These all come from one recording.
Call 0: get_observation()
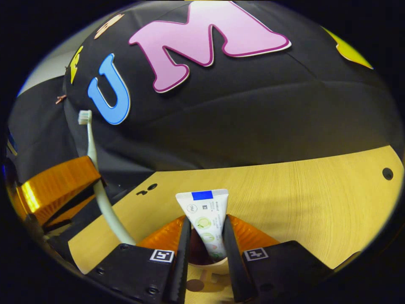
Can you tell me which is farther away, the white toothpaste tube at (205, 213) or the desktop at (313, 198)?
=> desktop
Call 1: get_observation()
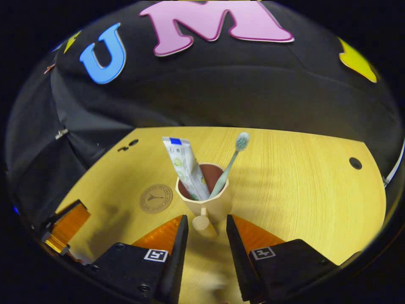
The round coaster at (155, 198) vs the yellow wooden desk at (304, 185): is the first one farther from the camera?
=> yes
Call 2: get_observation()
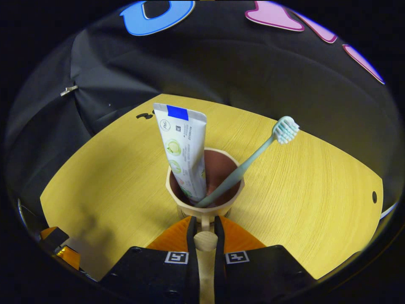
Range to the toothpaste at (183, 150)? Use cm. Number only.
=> 10.2
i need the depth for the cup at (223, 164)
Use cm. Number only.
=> 15.1
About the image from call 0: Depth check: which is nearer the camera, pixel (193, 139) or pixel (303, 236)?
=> pixel (303, 236)
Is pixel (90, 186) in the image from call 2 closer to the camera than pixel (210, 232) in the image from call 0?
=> no
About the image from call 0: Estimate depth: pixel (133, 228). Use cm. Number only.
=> 31.3
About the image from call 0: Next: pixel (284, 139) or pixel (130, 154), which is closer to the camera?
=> pixel (284, 139)
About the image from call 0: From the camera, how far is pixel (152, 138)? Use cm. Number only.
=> 47.5
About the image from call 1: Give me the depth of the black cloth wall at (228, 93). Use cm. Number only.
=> 34.7
